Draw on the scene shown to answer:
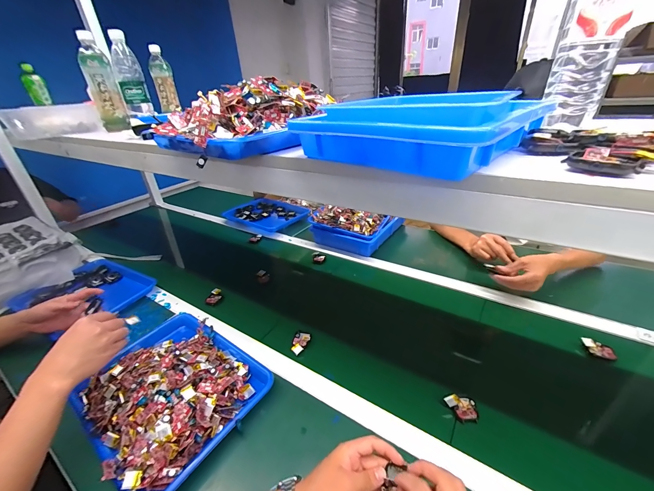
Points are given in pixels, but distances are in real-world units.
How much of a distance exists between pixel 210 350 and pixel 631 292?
3.357 ft

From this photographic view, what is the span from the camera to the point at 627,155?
0.753 feet

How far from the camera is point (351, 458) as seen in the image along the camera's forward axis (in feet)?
1.210

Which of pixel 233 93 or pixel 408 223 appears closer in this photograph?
pixel 233 93

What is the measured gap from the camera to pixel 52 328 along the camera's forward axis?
2.138 ft

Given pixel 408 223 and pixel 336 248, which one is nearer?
pixel 336 248

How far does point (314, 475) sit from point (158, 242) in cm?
134.3

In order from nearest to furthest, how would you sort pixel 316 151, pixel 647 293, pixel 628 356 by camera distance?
1. pixel 316 151
2. pixel 628 356
3. pixel 647 293

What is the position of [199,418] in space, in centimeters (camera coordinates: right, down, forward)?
(-20.5, 27.9, 45.6)

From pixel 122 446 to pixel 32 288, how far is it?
25.96 inches

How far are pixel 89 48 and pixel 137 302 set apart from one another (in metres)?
0.614

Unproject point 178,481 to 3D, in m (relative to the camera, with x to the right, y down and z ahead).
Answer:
(-0.205, 0.327, 0.392)

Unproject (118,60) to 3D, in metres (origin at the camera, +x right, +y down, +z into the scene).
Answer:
(-0.505, -0.448, 0.683)

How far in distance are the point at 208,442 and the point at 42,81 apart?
1428mm

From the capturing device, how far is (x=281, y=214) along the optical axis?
1.194 m

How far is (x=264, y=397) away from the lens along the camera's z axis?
1.618 feet

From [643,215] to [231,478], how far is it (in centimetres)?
56.3

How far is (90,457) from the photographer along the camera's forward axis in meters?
0.455

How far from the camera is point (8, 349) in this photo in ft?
2.103

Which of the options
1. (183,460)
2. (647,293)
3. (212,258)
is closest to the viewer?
(183,460)

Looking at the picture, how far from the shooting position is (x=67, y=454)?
1.460 ft

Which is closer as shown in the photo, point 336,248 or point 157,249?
point 336,248

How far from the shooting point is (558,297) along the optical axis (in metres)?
0.745
